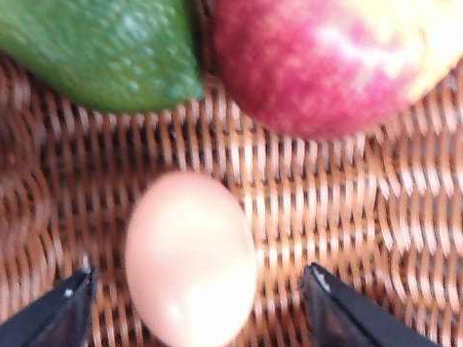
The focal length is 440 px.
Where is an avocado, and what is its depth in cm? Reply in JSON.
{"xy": [71, 21], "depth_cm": 11.2}
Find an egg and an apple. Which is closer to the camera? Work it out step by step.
Egg: at (190, 260), depth ≈ 13.2 cm
Apple: at (343, 32), depth ≈ 10.1 cm
Comparison: 10.1 < 13.2
Closer to the camera: apple
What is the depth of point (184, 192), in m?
0.14
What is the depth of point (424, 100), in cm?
15.7
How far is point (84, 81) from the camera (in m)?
0.12
